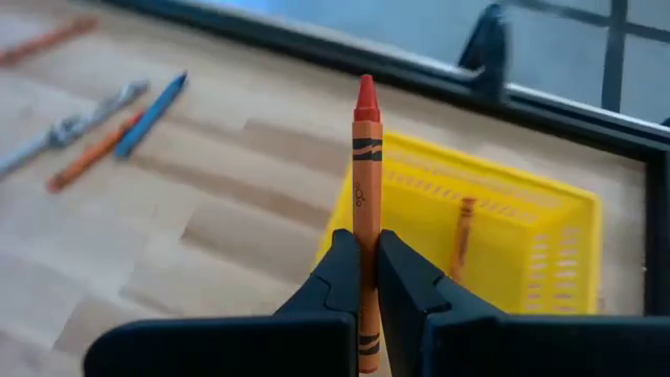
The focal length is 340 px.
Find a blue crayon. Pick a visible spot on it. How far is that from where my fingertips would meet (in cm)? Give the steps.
Where the fingertips would meet: at (374, 246), depth ≈ 10.9 cm
Blue crayon: at (124, 148), depth ≈ 27.0 cm
Ahead = object depth - fingertip depth = 27.0 - 10.9 = 16.1 cm
Right of the fingertips ≈ -18.5 cm
Down from the fingertips ≈ -5.1 cm
Total distance = √(ahead² + right² + down²) = √(16.1² + (-18.5)² + (-5.1)²) = 25.0 cm
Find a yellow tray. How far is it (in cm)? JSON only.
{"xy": [531, 270], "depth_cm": 23.7}
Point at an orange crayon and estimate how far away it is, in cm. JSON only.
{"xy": [366, 129], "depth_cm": 9.5}
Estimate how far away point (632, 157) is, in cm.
27.8
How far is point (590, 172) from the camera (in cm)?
27.5
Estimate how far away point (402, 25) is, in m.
1.32
